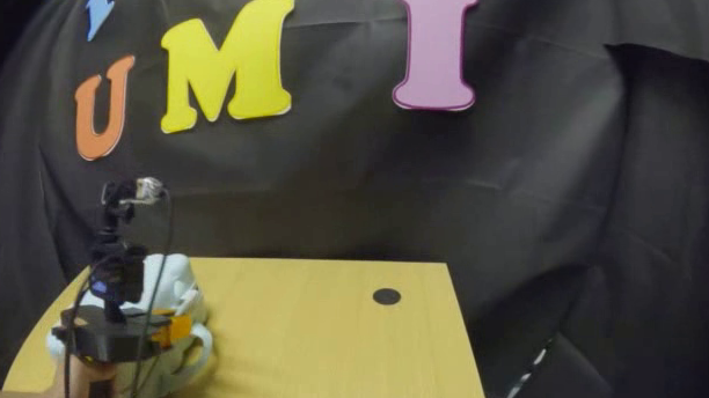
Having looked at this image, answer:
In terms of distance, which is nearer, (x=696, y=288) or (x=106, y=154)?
(x=696, y=288)

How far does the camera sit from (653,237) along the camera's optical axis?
57.9 centimetres

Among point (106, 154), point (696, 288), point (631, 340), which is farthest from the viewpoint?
point (106, 154)

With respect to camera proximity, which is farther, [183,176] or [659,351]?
[183,176]

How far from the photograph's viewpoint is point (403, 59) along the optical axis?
26.48 inches

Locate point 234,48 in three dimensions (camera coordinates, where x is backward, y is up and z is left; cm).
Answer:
(-70.7, 38.5, 26.1)

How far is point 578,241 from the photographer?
0.736 meters

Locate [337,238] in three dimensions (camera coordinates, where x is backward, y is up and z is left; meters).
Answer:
(-0.799, -0.098, 0.037)

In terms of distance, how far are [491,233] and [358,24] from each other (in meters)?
0.574

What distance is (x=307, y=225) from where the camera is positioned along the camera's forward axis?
31.37 inches

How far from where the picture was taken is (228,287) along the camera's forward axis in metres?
0.700

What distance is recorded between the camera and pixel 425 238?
77.7 centimetres

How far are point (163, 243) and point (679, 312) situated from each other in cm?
120.2

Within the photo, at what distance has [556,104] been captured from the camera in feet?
2.191

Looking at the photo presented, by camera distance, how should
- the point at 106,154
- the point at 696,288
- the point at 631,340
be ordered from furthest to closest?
the point at 106,154, the point at 631,340, the point at 696,288

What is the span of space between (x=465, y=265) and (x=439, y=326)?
262mm

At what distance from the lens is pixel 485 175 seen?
0.721m

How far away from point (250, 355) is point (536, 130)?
28.27 inches

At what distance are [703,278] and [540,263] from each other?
1.284 ft

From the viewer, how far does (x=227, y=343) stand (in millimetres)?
531

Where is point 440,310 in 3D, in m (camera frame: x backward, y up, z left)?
(-0.601, -0.219, -0.151)

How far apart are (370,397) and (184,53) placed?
2.824 feet

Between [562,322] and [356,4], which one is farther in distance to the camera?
[562,322]
